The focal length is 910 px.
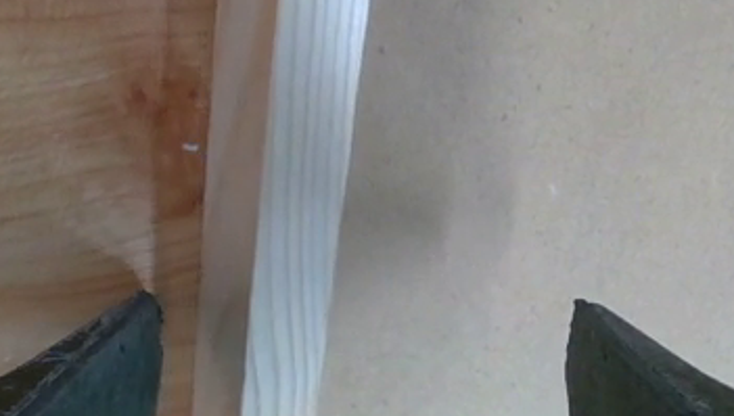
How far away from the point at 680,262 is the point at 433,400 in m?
0.073

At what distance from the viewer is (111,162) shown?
0.138 m

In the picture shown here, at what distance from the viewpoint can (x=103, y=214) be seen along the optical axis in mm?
141

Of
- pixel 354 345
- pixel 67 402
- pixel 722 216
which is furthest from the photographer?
pixel 722 216

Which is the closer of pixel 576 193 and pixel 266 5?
pixel 266 5

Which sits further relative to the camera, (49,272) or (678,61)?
(678,61)

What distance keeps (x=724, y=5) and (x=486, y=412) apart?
10.2 centimetres

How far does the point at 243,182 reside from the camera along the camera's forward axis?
0.140 metres

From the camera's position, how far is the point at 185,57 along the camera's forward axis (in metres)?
0.136

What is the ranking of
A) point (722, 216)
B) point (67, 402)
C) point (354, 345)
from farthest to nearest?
1. point (722, 216)
2. point (354, 345)
3. point (67, 402)

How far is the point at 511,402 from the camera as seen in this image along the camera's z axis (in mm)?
207

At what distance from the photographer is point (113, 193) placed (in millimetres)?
140

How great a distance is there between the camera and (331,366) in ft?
0.570

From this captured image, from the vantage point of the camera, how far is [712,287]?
0.230 m

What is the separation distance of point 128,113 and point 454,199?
65mm

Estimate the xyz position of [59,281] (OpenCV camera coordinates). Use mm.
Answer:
(-48, 11, 142)

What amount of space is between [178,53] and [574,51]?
77 mm

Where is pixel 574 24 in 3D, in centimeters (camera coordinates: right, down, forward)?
(3.9, -3.4, 16.9)

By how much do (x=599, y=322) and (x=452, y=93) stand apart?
51mm

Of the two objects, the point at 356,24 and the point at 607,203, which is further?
the point at 607,203

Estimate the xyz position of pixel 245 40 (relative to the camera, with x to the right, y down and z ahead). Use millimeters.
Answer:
(-18, -25, 133)

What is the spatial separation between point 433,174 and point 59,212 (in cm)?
6.7

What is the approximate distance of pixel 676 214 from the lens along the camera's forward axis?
0.210 meters
